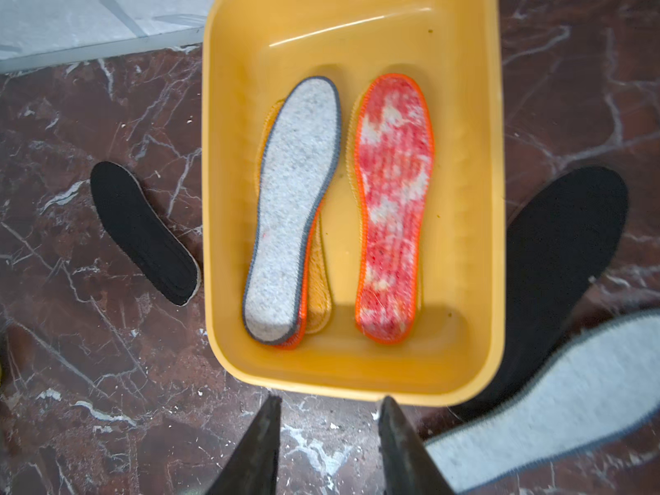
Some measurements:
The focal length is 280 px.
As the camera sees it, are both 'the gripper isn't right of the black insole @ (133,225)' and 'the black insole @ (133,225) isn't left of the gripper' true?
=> no
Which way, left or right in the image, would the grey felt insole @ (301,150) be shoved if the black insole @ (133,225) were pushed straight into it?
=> right
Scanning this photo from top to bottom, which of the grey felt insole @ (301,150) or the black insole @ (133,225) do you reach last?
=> the black insole
